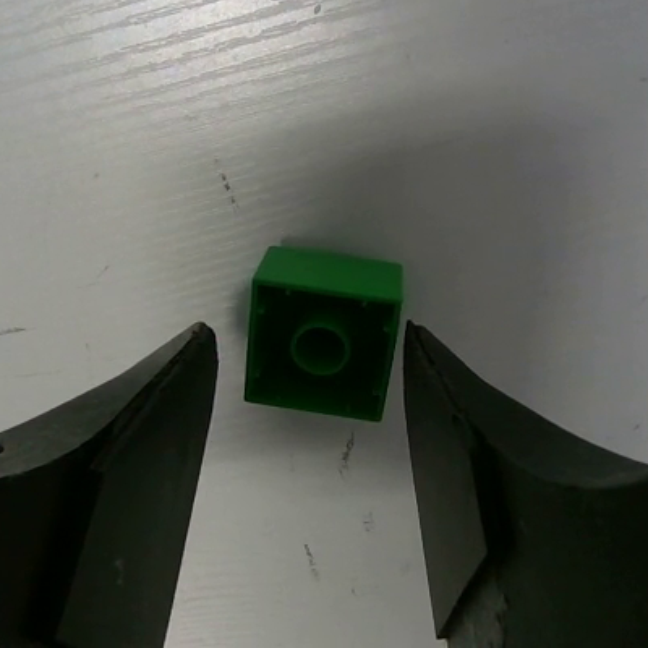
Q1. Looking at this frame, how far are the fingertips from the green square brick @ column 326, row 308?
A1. It measures 0.5 inches.

